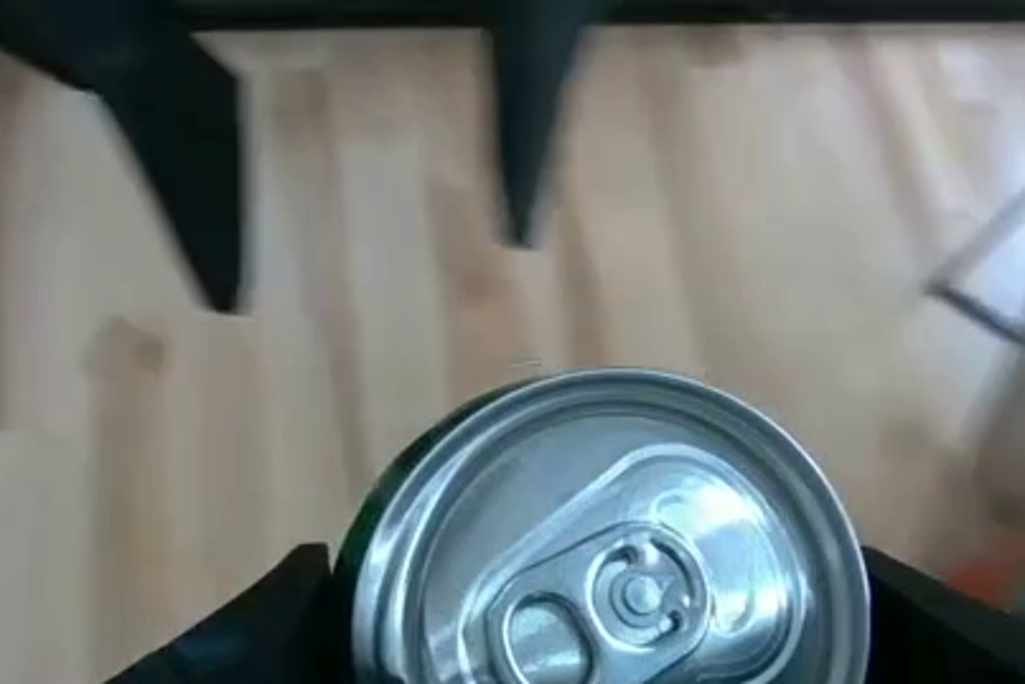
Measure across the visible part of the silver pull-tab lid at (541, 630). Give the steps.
True size: about 5.7 cm
Opposite edges: (344, 630), (868, 630)
Apparent size = 868 - 344 = 524 px
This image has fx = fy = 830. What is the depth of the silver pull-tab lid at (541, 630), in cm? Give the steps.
Distance from the camera = focal length * true size / apparent size = 830 * 5.7 / 524 = 9.0 cm
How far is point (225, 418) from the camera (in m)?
0.398
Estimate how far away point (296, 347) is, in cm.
41.7
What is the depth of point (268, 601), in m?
0.087
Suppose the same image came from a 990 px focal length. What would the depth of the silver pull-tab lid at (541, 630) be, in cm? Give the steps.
Distance from the camera = focal length * true size / apparent size = 990 * 5.7 / 524 = 10.8 cm
